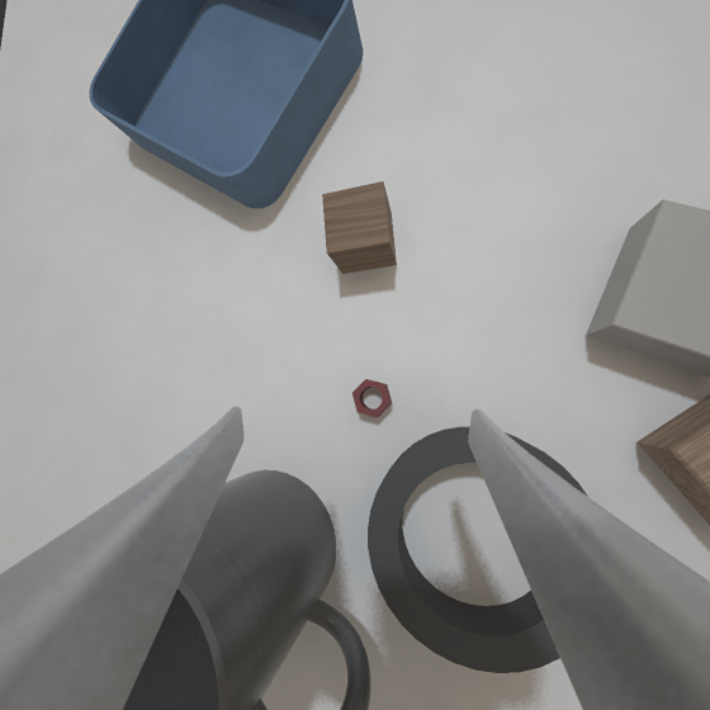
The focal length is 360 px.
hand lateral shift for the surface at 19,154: left 278 millimeters
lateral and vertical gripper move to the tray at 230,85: left 90 millimeters, up 146 millimeters
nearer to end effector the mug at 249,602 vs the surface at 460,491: the mug at 249,602
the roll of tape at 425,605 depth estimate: 169 millimeters
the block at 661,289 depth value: 156 millimeters
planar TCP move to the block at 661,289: right 132 millimeters, up 28 millimeters
